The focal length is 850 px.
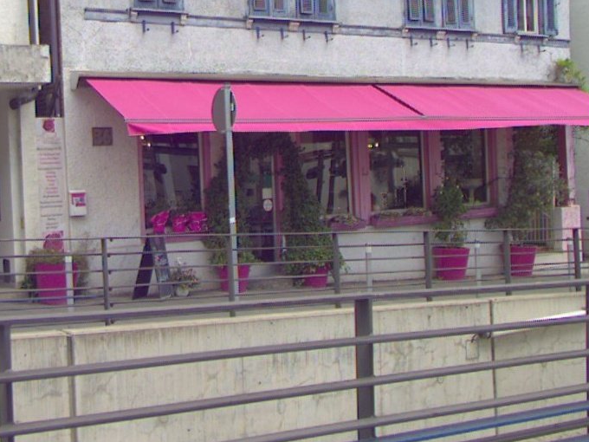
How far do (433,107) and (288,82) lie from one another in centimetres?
268

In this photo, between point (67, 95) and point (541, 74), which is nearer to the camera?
point (67, 95)

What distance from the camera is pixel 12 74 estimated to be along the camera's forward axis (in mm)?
10924

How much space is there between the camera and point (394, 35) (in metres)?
17.0

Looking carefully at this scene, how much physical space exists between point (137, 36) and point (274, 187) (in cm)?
364

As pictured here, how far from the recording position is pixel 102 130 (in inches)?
509

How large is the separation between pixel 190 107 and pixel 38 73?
2333 millimetres

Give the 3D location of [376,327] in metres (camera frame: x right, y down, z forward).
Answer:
(0.56, 0.73, 6.51)

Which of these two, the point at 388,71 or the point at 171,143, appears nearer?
the point at 388,71

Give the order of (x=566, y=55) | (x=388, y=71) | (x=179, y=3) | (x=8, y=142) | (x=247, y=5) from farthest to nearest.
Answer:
(x=566, y=55)
(x=388, y=71)
(x=247, y=5)
(x=179, y=3)
(x=8, y=142)

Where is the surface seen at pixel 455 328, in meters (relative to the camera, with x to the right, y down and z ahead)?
(1.20, 0.80, 7.12)

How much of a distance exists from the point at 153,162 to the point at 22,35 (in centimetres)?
844

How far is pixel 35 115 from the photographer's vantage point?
40.3ft

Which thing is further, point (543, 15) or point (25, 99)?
point (543, 15)

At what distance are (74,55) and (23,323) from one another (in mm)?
4674

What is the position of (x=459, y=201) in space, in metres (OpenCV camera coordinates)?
(3.02, -0.38, 17.26)

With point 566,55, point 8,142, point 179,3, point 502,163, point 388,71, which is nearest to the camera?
point 8,142

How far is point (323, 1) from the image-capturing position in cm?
1583

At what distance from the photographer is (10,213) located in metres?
12.1

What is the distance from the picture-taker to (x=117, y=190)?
43.2 feet

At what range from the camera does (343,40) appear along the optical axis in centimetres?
1628

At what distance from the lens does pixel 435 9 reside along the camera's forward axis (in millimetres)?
17871

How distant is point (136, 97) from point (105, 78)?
2.23ft
